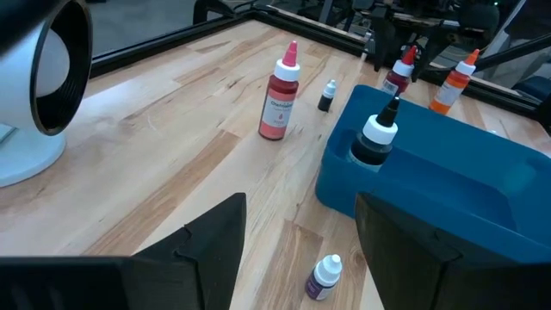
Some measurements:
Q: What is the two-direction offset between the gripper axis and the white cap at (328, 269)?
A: Aligning the claw with the white cap at (328, 269) in the gripper frame takes 0.025 metres to the right and 0.085 metres down.
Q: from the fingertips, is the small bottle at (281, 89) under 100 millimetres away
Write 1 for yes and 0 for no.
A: 0
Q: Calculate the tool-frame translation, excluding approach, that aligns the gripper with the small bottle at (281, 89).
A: Move 0.006 metres to the left and 0.020 metres up.
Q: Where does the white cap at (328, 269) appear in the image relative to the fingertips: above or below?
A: The white cap at (328, 269) appears below the fingertips in the image.
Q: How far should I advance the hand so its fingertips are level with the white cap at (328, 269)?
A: The white cap at (328, 269) is 0.060 metres ahead.
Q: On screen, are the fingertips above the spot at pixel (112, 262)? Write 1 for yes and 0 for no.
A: 1.
